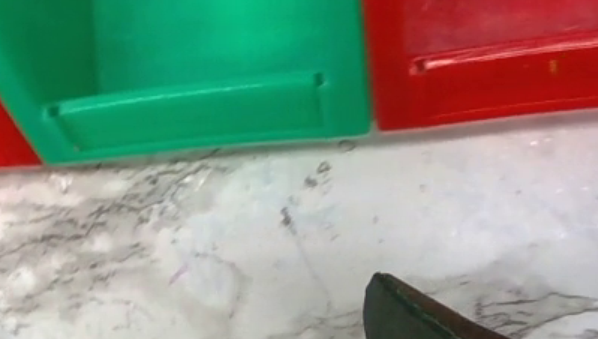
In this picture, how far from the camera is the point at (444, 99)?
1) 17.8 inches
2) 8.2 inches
2

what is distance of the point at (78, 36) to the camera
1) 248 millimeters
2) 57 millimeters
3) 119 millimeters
1

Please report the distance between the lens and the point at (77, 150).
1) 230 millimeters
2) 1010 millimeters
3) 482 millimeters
1

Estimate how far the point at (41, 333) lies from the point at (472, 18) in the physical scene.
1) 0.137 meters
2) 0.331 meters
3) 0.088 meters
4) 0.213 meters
4

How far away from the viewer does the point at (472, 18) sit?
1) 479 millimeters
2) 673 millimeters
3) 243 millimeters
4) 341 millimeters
3

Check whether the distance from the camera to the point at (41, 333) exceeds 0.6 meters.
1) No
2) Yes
1

